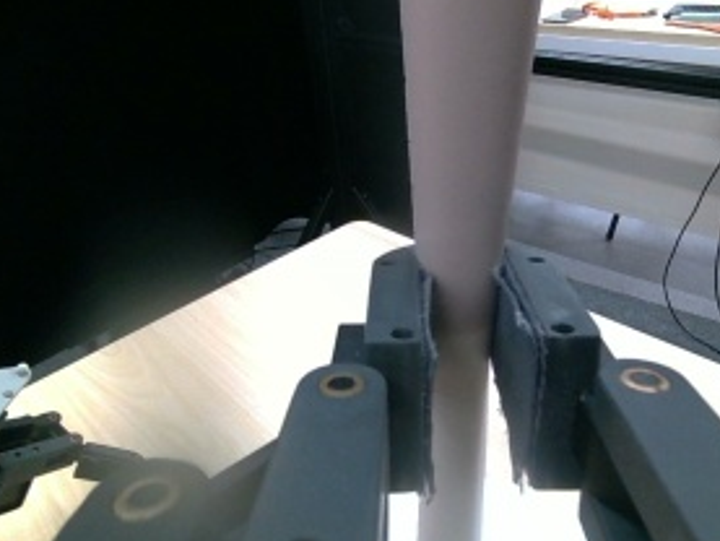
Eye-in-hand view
Query: Distance from camera to point (76,185): does it exceed 0.7 meters? True or false?
Result: true
Query: What's the camera depth reading for point (500,284)? Answer in a sentence.
Result: It's about 0.09 meters away.
Query: Is point (601,435) nearer to the camera than point (61,331), or the other way round? Answer in a sentence.
Result: Point (601,435) is nearer the lens.
Query: depth check: point (393,308) vs point (682,9), which is farther
Answer in a sentence.
Result: The more distant is point (682,9).
Query: depth from camera for point (671,237)
Tell me briefly.
Result: Around 1.89 meters.
Query: What's the spatial distance between point (61,331) and point (393,308)? Tell me briefly.
Result: Roughly 1.45 meters.
